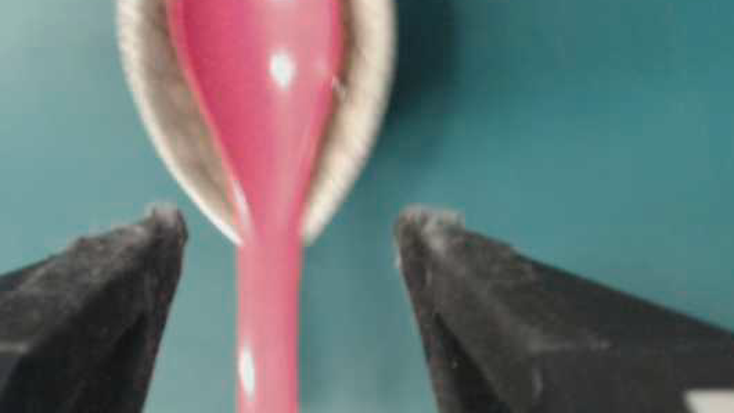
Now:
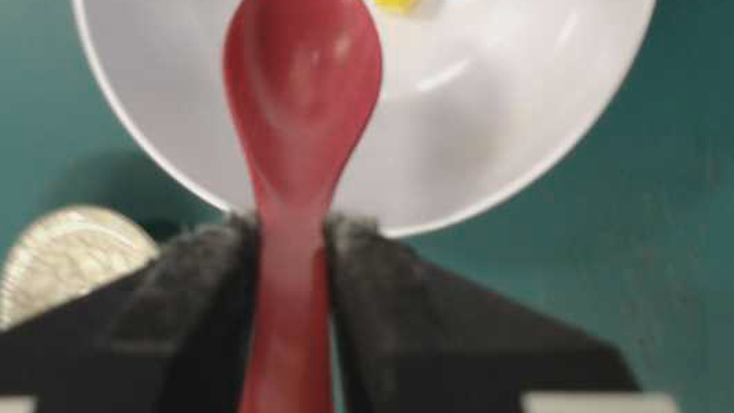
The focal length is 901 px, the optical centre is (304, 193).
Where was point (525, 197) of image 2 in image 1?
out of view
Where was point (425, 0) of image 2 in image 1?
out of view
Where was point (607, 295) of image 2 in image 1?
out of view
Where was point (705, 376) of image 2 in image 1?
out of view
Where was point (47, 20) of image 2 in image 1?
out of view
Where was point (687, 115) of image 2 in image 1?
out of view
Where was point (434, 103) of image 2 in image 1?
out of view
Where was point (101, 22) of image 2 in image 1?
out of view
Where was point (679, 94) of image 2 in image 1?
out of view
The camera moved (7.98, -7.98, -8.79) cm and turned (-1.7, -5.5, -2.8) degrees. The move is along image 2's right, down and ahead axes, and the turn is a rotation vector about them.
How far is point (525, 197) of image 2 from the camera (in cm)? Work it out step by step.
Same point in image 1: out of view, so can't triangulate
Depth by eye: about 28.2 cm
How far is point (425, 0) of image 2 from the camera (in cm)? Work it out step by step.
Same point in image 1: out of view, so can't triangulate
Depth by eye: about 27.2 cm
